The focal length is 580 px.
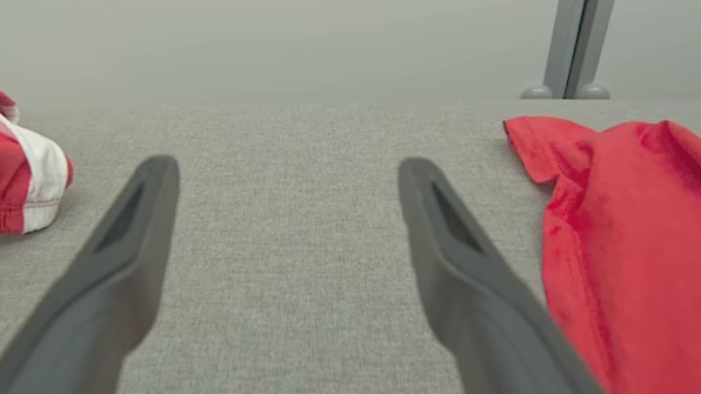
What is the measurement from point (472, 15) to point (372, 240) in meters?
0.466

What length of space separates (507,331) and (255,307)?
0.189 m

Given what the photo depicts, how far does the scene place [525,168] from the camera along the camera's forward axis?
339mm

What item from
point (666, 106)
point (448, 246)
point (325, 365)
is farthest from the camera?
point (666, 106)

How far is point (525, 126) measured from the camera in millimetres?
351

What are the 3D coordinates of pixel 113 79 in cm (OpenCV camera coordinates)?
(-31.1, -15.2, 71.9)

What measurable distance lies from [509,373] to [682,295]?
0.682 feet

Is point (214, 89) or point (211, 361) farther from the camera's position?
point (214, 89)

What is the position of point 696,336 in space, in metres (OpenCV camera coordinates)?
(0.130, 0.052, 0.230)

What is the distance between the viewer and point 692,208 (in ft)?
0.953

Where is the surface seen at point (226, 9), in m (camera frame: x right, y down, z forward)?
(-0.150, -0.224, 0.664)

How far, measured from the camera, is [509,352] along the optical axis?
73mm

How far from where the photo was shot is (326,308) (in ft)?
0.823

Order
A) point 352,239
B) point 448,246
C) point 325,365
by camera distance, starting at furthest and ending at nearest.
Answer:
point 352,239, point 325,365, point 448,246

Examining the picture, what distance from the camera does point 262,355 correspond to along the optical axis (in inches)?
9.13

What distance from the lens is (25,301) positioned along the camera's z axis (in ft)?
0.832

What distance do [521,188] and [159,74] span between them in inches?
21.32

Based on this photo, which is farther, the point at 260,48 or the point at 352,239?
the point at 260,48

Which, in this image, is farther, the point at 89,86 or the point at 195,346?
the point at 89,86

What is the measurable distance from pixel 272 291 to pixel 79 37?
579mm

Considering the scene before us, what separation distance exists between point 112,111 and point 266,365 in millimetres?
265

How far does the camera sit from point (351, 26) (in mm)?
675

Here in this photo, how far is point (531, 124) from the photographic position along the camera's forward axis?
352 mm
